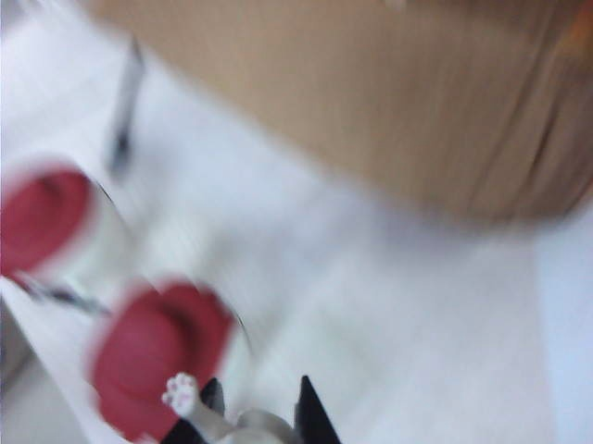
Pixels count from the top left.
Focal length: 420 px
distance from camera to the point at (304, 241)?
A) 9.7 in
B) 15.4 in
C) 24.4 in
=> A
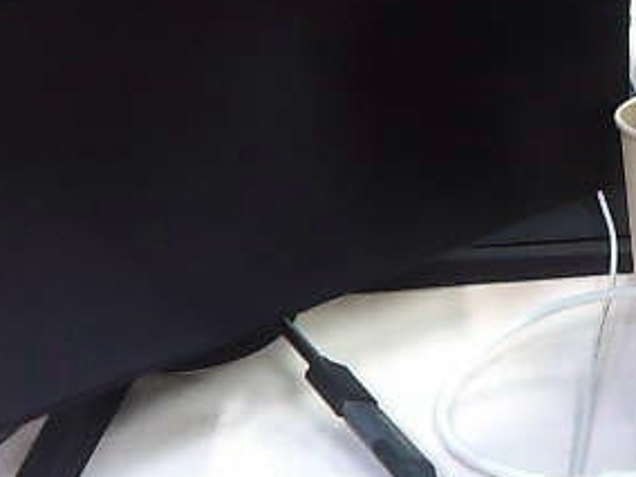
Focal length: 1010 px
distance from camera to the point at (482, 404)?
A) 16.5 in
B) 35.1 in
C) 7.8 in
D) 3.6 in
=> A
